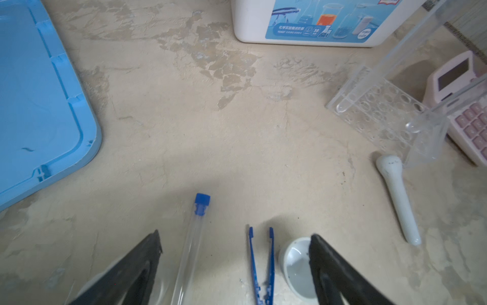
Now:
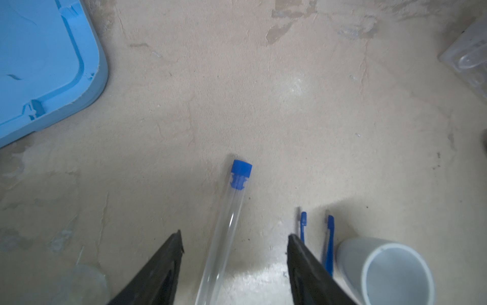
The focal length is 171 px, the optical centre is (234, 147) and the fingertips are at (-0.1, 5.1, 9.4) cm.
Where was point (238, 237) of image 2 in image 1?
[203, 254]
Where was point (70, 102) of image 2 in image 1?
[73, 164]
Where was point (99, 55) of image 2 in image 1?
[96, 128]
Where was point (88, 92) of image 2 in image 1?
[87, 155]
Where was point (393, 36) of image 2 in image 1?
[303, 97]
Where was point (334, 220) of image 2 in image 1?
[273, 231]
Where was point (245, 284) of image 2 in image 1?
[209, 292]
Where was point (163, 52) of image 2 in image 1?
[143, 121]
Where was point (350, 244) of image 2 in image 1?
[284, 246]
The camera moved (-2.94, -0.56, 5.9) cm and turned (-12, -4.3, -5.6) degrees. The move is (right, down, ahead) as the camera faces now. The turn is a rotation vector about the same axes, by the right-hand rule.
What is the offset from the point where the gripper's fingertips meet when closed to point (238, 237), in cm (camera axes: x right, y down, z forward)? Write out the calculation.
Match in image 1: (203, 254)
Lens distortion: small
Without the rotation = (203, 254) rotated by (12, 4.3, 5.6) degrees = (211, 206)
Shift in y = 206 − 237 = -31 px
Pixels from centre = 206 − 147 = 59 px
Depth = (focal length × move down − pixels from centre × move ahead) ÷ shift = (171 × (-0.56) − 59 × 5.9) ÷ (-31) = (-95.76 − 348.1) ÷ (-31) = -443.86 ÷ (-31) = 14.3 cm
Right of the camera ≈ 0.4 cm
Down from the camera ≈ 7.1 cm
Offset = (right, down, depth) − fingertips = (0.4, 7.1, 14.3) − (-0.1, 5.1, 9.4) = (0.5, 2.0, 4.9) cm
If I closed now, would that point be between the fingertips? no
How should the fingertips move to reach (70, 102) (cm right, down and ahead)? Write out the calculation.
Match in image 1: (73, 164)
Lens distortion: small
Without the rotation = (73, 164) rotated by (12, 4.3, 5.6) degrees = (95, 114)
Shift in x = 95 − 70 = 25 px
Pixels from centre = 95 − 234 = -139 px
Depth = (focal length × move right − pixels from centre × move ahead) ÷ shift = (171 × (-2.94) − (-139) × 5.9) ÷ 25 = (-502.74 − (-820.1)) ÷ 25 = 317.36 ÷ 25 = 12.7 cm
Right of the camera ≈ -12.1 cm
Down from the camera ≈ -3.1 cm
Offset = (right, down, depth) − fingertips = (-12.1, -3.1, 12.7) − (-0.1, 5.1, 9.4) = (-12.0, -8.2, 3.3) cm
If I closed now, would that point be between the fingertips? no
